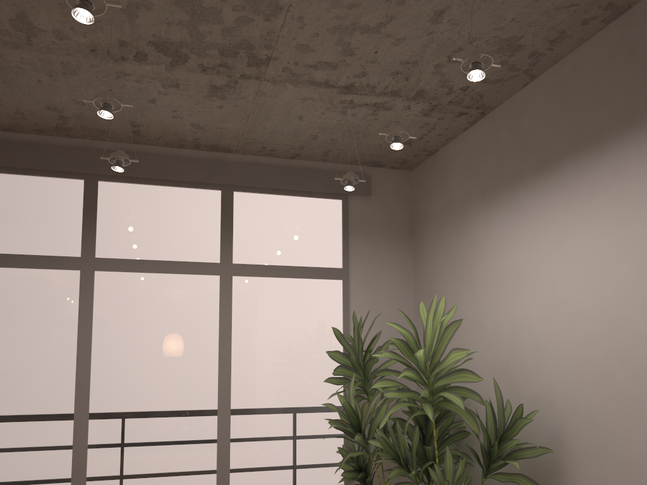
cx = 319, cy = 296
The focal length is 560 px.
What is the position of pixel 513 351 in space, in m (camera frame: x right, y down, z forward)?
(1.20, 0.34, 3.46)

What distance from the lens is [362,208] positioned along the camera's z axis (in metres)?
4.79

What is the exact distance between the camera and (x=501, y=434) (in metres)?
2.96

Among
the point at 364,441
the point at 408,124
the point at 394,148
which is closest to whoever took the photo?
the point at 394,148

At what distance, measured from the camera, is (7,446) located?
3.87 metres

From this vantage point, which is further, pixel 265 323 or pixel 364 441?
pixel 265 323

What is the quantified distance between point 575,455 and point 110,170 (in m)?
3.65

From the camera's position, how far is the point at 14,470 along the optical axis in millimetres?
3866

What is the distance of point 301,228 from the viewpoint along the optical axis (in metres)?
4.62

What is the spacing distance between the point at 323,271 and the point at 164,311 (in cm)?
131

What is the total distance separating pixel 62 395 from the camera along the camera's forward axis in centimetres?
400

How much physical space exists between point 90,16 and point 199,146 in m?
2.46

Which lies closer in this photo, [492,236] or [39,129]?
[492,236]

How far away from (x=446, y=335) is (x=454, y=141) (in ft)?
6.00

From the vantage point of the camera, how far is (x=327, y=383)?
4543mm

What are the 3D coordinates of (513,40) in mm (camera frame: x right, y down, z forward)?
(1015, -1339, 2917)

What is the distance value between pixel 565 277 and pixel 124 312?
9.94 ft

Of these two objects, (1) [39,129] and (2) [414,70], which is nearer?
(2) [414,70]

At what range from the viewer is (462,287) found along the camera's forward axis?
407 cm

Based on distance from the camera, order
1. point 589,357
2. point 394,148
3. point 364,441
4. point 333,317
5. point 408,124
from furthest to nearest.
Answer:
point 333,317
point 408,124
point 364,441
point 394,148
point 589,357

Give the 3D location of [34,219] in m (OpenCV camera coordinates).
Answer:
(-2.08, -0.56, 4.07)

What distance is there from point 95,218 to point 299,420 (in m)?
2.20

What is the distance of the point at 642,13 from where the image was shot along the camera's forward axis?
2.59 metres
